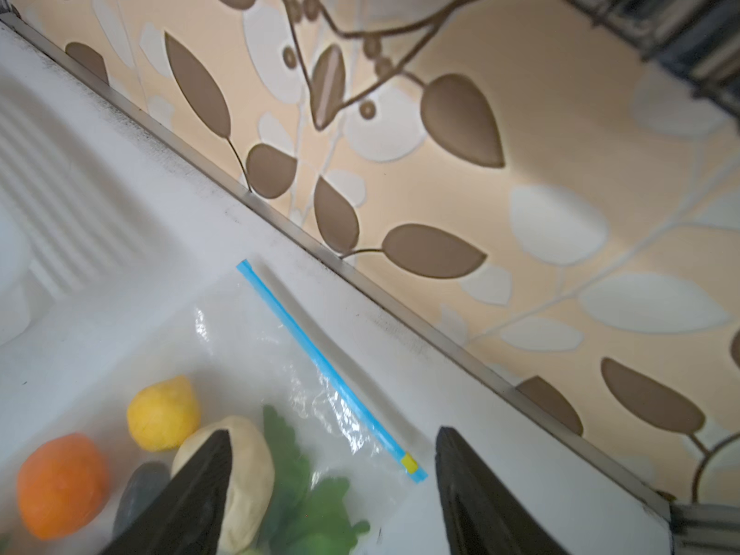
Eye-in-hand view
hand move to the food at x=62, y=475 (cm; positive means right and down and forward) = (-18.0, 12.1, 6.7)
